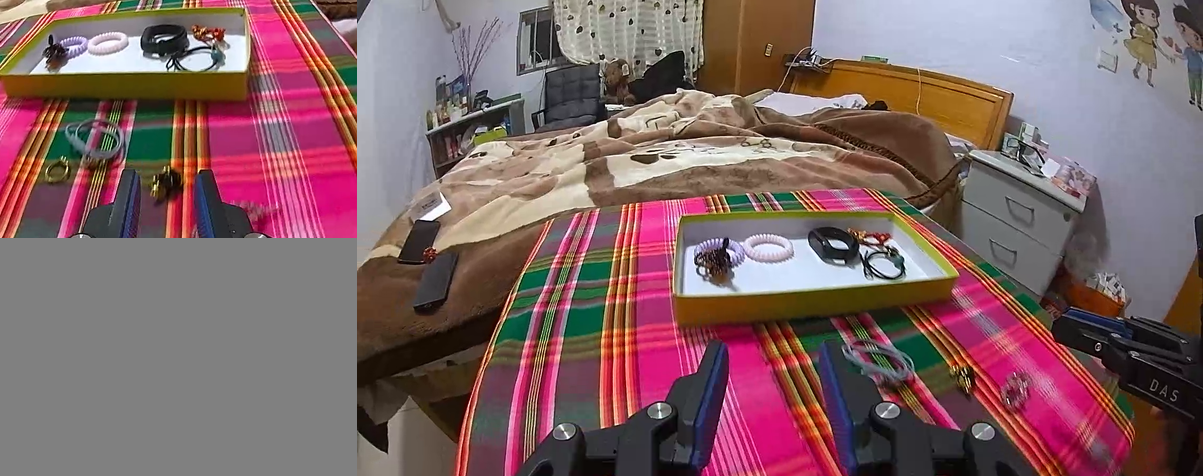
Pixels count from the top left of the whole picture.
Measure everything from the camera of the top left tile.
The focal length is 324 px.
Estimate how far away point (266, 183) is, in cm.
22.0
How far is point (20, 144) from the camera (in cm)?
29.0
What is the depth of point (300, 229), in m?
0.184
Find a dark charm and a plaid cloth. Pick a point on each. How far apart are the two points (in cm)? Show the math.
Dark charm: at (165, 181), depth ≈ 22.2 cm
Plaid cloth: at (298, 145), depth ≈ 24.2 cm
Gap in the image plane ≈ 10.9 cm
Depth gap = 24.2 - 22.2 = 2.0 cm
Distance = sqrt(gap in the image plane^2 + depth gap^2) = sqrt(10.9^2 + 2.0^2) = 11.1 cm
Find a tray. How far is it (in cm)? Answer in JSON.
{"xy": [125, 82], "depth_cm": 30.9}
